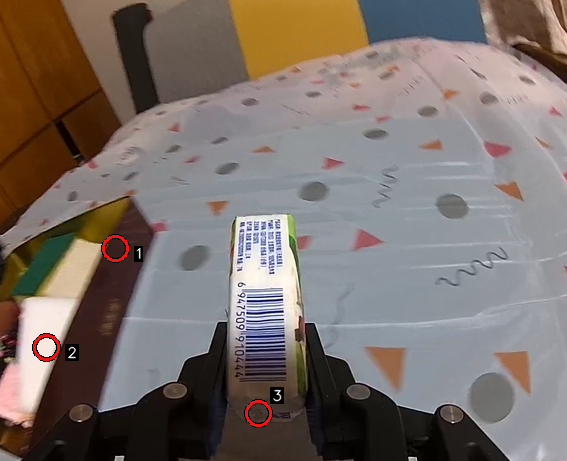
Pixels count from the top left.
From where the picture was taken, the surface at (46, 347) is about 16.9 cm away.
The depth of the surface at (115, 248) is 24.3 cm.
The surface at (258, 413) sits 8.7 cm from the camera.
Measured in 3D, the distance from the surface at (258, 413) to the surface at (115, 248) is 21.3 cm.
